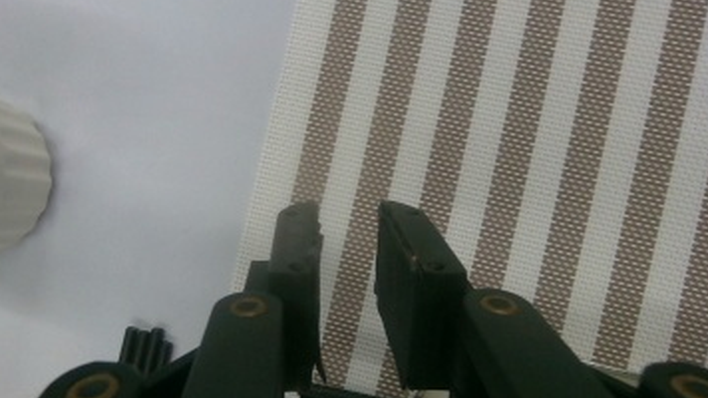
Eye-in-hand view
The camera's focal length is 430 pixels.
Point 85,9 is 0.0 cm above the work surface.
